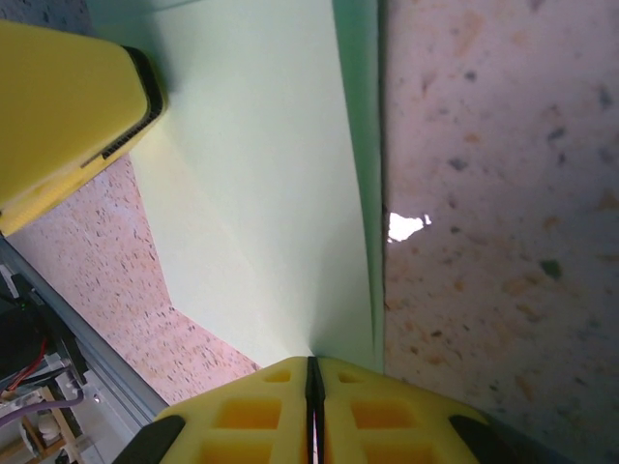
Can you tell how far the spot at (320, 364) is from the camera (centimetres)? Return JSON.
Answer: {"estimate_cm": 8.4}
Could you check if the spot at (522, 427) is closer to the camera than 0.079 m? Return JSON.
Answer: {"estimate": true}
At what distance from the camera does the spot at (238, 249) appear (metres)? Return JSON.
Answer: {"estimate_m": 0.097}
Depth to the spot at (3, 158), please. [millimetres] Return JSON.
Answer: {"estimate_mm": 62}
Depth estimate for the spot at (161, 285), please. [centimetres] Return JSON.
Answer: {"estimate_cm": 14.8}
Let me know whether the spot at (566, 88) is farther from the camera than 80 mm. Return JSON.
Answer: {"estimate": false}
